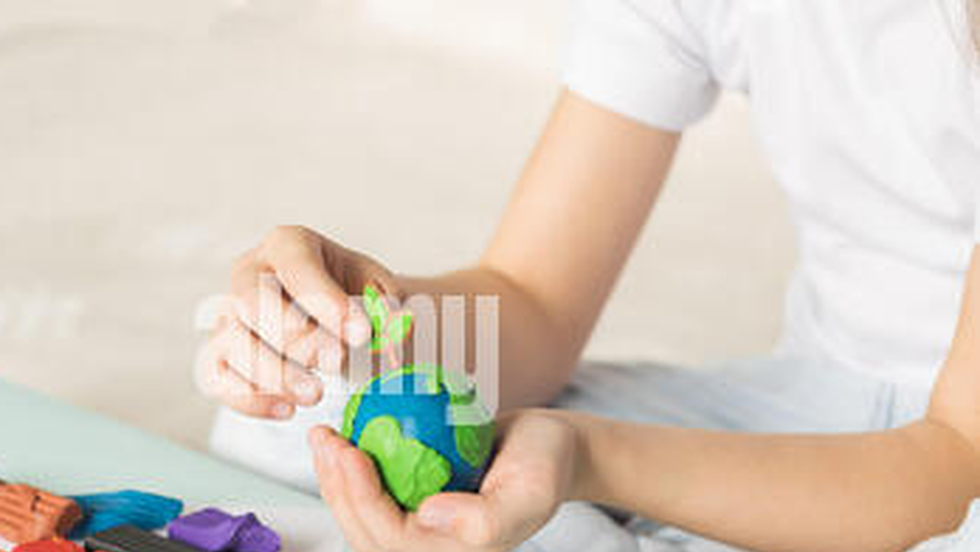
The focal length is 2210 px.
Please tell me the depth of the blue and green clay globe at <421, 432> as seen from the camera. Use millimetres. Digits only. 762
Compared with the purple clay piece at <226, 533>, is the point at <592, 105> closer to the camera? No
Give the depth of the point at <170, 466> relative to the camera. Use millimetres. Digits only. 940
